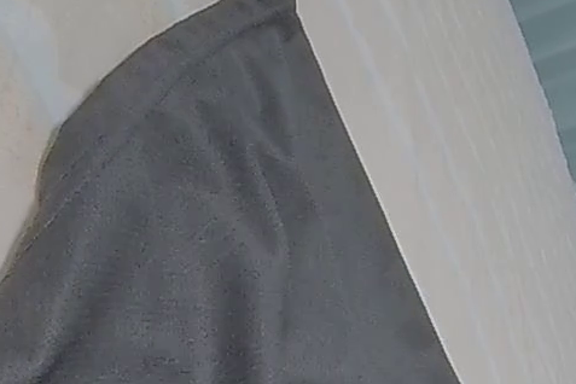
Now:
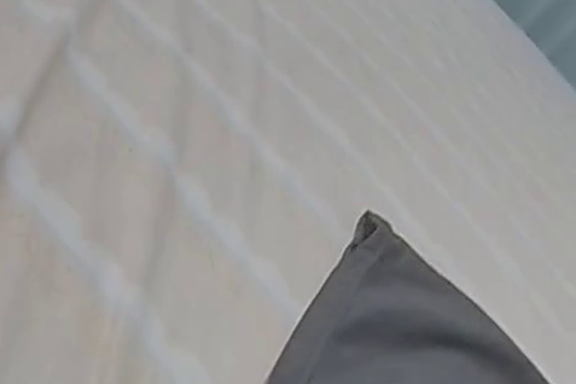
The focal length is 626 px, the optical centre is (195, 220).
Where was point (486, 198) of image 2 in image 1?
[392, 38]
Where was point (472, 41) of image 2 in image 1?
out of view
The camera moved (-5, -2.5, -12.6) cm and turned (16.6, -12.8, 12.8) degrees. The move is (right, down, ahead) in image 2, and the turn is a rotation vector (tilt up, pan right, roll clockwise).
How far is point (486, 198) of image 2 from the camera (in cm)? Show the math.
In image 1: (392, 38)
Lens distortion: too large to triangulate
Estimated depth ≈ 51.1 cm
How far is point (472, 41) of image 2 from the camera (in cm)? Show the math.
In image 1: out of view, so can't triangulate
Estimated depth ≈ 82.9 cm
